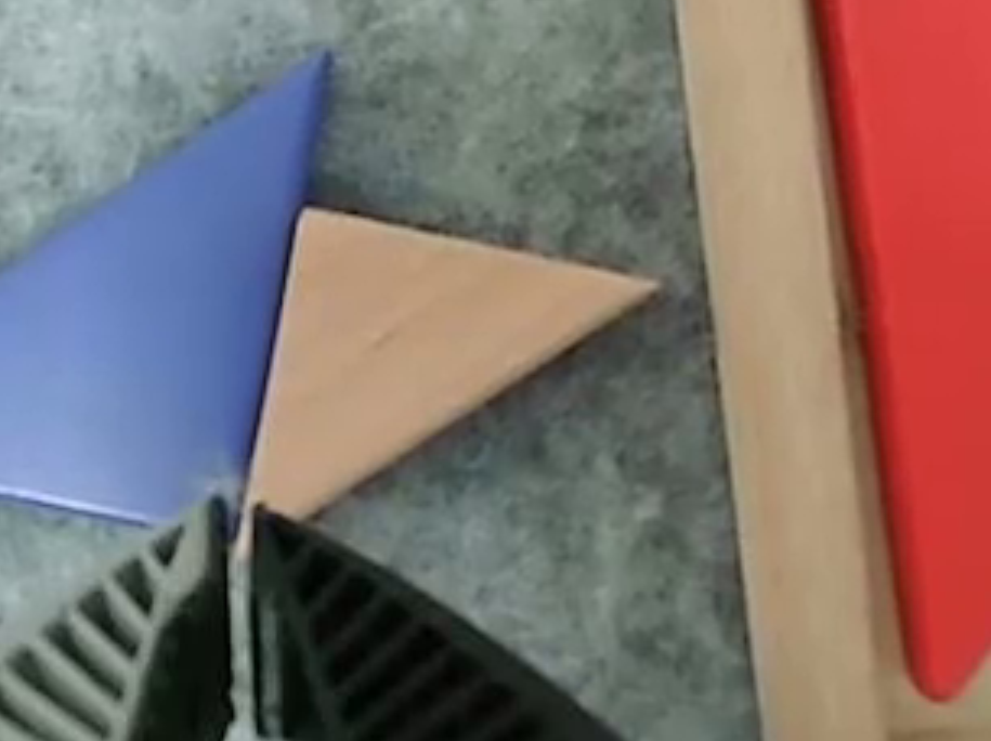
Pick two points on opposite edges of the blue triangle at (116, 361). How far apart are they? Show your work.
Physical size ≈ 2.6 cm
Edge pixels: (38, 246), (207, 496)
Size in pixels = √((207 − 38)² + (496 − 246)²) = 302 px
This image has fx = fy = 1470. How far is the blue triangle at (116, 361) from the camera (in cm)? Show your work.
Depth = focal length × physical size ÷ size in pixels = 1470 × 2.6 ÷ 302 = 12.7 cm
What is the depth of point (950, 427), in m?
0.126
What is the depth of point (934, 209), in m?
0.123
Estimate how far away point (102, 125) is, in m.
0.133
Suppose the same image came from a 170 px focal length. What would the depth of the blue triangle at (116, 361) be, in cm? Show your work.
Depth = focal length × physical size ÷ size in pixels = 170 × 2.6 ÷ 302 = 1.5 cm
